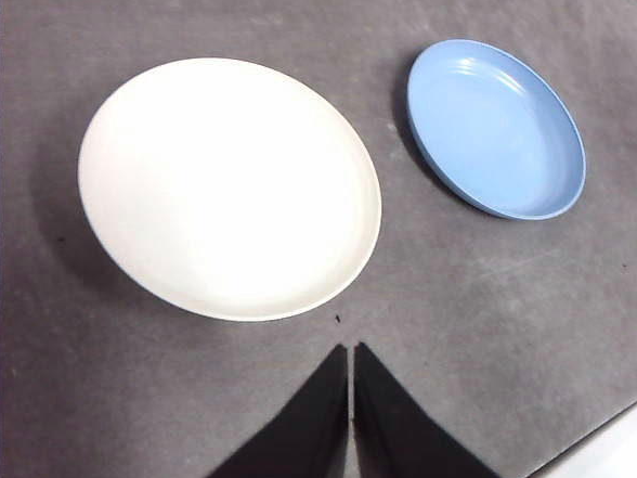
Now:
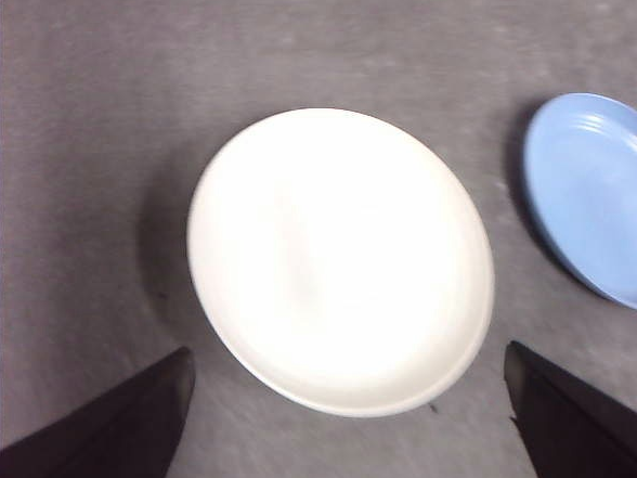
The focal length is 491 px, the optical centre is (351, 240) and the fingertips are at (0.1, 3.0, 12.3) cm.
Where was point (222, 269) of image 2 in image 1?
[118, 208]
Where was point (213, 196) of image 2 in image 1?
[105, 138]
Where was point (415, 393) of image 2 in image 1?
[314, 301]
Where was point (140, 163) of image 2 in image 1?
[29, 120]
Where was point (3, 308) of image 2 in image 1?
out of view
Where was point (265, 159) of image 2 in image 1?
[157, 106]
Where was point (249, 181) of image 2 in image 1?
[142, 127]
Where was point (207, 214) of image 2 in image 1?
[99, 154]
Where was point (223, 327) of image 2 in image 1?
[121, 257]
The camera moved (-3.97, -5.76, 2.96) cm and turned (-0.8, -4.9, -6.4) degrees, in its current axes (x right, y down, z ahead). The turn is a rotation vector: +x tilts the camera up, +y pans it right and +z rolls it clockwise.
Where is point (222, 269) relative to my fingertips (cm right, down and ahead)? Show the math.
Same point in image 1: (118, 208)
Lens distortion: small
With the camera's turn undone = (118, 208) rotated by (0.8, 4.9, 6.4) degrees = (172, 180)
Parallax in y = 180 - 269 = -89 px
Pixels from centre = 180 - 240 = -60 px
Depth = (focal length * move down - pixels from centre * move ahead) / parallax = (491 * (-5.76) - (-60) * 2.96) / (-89) = (-2828.16 - (-177.6)) / (-89) = -2650.56 / (-89) = 29.8 cm
Right of the camera = (x - centre x) * depth / focal length = (222 - 351) * 29.8 / 491 = -7.8 cm
Down from the camera = (y - centre y) * depth / focal length = (269 - 240) * 29.8 / 491 = 1.8 cm
Offset = (right, down, depth) - fingertips = (-7.8, 1.8, 29.8) - (0.1, 3.0, 12.3) = (-7.9, -1.2, 17.5) cm
Between the fingers? no
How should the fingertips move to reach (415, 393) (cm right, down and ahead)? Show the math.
Same point in image 1: (314, 301)
Lens distortion: small
With the camera's turn undone = (314, 301) rotated by (0.8, 4.9, 6.4) degrees = (350, 292)
Parallax in y = 292 - 393 = -101 px
Pixels from centre = 292 - 240 = 52 px
Depth = (focal length * move down - pixels from centre * move ahead) / parallax = (491 * (-5.76) - 52 * 2.96) / (-101) = (-2828.16 - 153.92) / (-101) = -2982.08 / (-101) = 29.5 cm
Right of the camera = (x - centre x) * depth / focal length = (415 - 351) * 29.5 / 491 = 3.8 cm
Down from the camera = (y - centre y) * depth / focal length = (393 - 240) * 29.5 / 491 = 9.2 cm
Offset = (right, down, depth) - fingertips = (3.8, 9.2, 29.5) - (0.1, 3.0, 12.3) = (3.7, 6.2, 17.2) cm
Between the fingers? no
